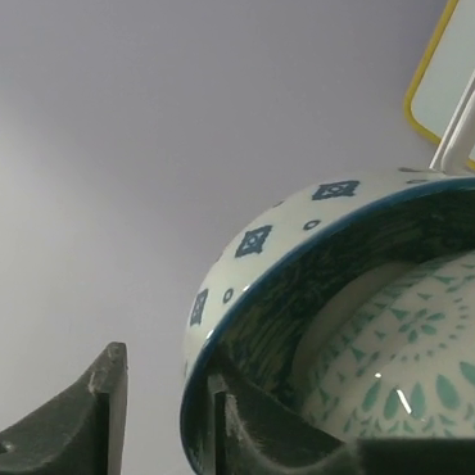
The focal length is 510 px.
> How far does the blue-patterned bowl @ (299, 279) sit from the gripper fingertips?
approximately 5 centimeters
